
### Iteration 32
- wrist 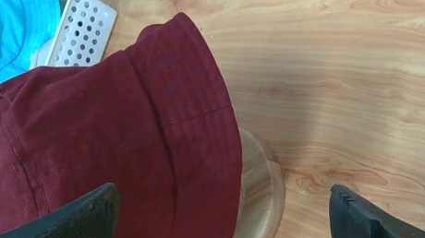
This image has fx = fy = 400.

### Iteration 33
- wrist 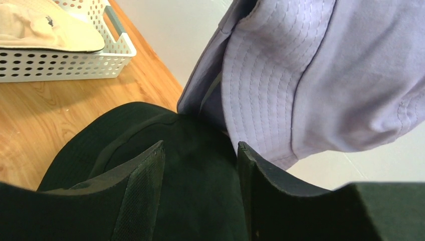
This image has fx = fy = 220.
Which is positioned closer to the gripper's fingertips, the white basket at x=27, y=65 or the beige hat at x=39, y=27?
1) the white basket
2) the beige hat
1
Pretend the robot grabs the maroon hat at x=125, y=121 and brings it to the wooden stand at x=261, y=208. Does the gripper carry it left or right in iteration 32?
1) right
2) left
1
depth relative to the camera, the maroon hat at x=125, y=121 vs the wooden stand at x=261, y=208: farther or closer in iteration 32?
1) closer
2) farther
1
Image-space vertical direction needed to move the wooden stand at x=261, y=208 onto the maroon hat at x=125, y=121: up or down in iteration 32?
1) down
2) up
2
